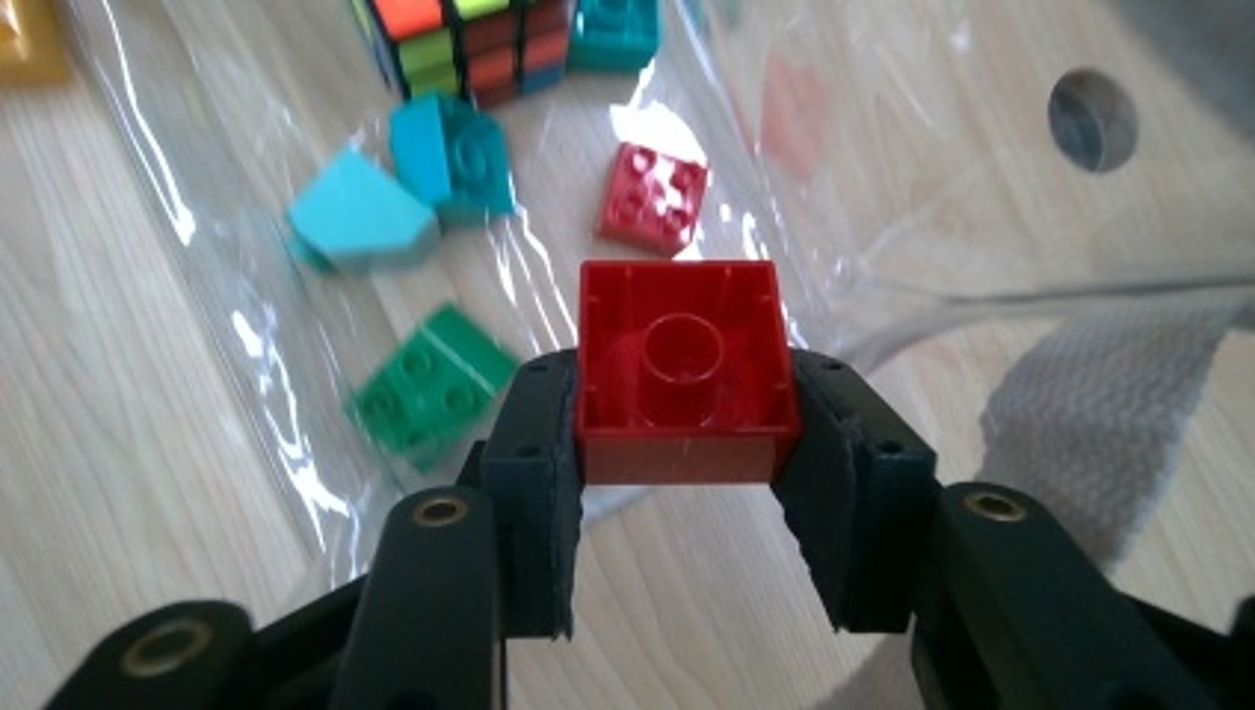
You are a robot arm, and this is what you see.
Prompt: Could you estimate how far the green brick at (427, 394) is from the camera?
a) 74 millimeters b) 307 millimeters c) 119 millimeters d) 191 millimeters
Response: d

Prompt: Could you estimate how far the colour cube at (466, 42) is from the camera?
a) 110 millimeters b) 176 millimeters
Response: b

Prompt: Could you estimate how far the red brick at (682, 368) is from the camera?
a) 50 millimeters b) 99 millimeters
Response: b

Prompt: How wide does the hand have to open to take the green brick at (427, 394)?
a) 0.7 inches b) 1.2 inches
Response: b

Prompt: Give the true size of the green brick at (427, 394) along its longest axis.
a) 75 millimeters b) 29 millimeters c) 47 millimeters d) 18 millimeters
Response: c

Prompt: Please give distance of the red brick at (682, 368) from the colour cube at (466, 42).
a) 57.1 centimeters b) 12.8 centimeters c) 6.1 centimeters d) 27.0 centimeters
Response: b

